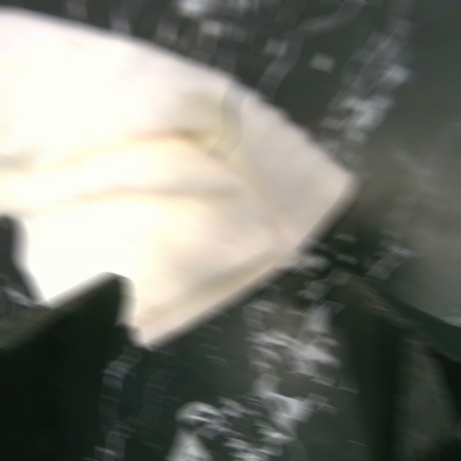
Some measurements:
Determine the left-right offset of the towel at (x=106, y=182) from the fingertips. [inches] For the towel at (x=106, y=182): 2.6 inches to the left.
